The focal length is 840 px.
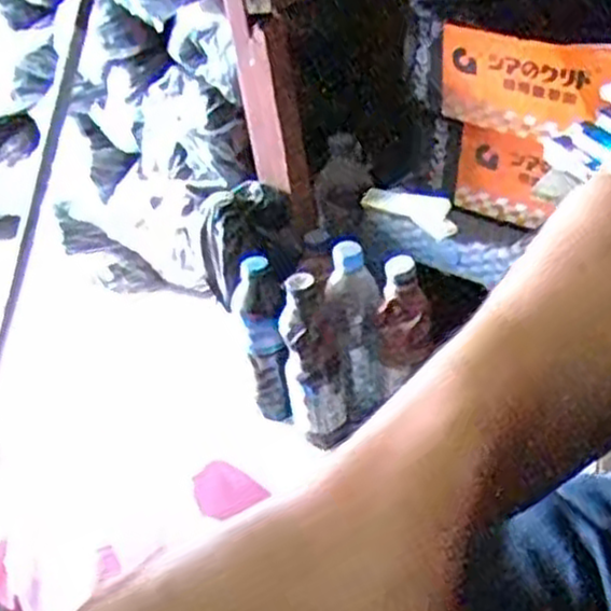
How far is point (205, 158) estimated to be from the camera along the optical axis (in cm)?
102.5

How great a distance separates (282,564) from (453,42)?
737 millimetres

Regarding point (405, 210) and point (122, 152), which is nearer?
point (405, 210)

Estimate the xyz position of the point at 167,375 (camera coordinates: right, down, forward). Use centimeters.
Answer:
(-20.5, 10.5, 127.1)

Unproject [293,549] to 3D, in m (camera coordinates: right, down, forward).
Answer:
(-0.003, 0.056, 0.192)

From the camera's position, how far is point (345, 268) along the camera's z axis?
3.056 feet

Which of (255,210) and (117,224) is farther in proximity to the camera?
(117,224)

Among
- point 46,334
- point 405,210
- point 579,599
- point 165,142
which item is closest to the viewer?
point 579,599

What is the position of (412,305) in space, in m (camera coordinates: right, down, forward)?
(0.117, 0.000, 0.919)

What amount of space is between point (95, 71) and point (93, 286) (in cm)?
34.6

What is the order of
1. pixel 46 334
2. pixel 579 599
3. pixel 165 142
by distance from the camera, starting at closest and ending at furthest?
pixel 579 599, pixel 165 142, pixel 46 334

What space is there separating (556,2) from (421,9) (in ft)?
0.447

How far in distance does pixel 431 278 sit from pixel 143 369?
19.96 inches

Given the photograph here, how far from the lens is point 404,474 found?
211mm

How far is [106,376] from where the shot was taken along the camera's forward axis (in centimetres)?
123.8

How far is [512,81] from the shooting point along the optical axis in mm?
819

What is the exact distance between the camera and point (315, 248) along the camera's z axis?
1.034 metres

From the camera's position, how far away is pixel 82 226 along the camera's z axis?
3.999 feet

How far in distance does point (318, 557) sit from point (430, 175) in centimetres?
78.5

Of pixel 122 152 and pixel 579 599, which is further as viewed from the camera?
pixel 122 152

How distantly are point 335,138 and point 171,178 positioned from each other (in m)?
0.205

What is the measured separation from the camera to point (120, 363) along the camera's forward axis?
1.256m

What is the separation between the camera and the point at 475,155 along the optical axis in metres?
0.901
